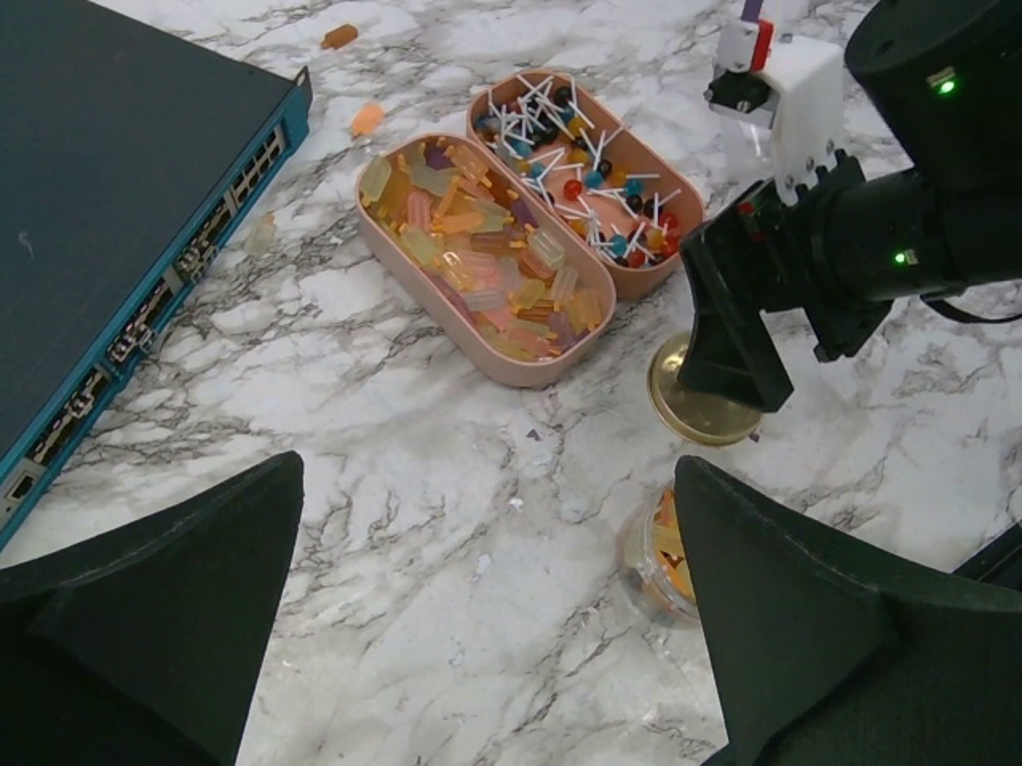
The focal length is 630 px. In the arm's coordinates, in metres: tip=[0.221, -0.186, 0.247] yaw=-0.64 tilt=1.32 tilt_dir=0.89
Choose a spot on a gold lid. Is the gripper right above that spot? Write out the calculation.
Gold lid: pixel (714, 422)
Going straight down, the gripper lands at: (449, 596)
Error right in the image ≈ 0.170 m
Error up in the image ≈ 0.112 m
Image right, in the arm's axes = (cos(yaw), sin(yaw)) = (cos(-0.64), sin(-0.64)) = (0.802, -0.597)
Image up, in the arm's axes = (-sin(yaw), cos(yaw)) = (0.597, 0.802)
Move = error right · image right + error up · image up = 0.170 · (0.802, -0.597) + 0.112 · (0.597, 0.802) = (0.203, -0.012) m
New position = tip + move = (0.221, -0.186) + (0.203, -0.012) = (0.424, -0.198) m
Length of the move = √(0.203² + (-0.012)²) = 0.203 m
Lined up (within 0.02 m)? 0.203 ≥ 0.02, so no
